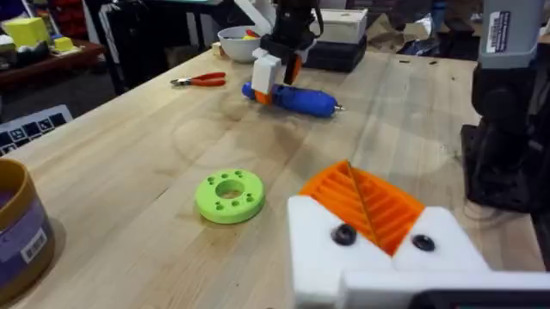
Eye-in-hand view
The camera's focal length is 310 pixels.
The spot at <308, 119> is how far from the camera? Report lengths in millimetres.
The spot at <308, 119> sits about 597 millimetres away.
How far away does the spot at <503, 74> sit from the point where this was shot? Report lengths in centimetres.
36.0 centimetres.
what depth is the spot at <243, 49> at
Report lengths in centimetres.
Roughly 83.3 centimetres from the viewpoint.
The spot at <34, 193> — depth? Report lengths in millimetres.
Depth: 319 millimetres.
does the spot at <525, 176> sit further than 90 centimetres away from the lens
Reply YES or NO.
NO.
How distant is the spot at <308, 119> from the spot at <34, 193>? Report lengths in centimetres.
43.0 centimetres
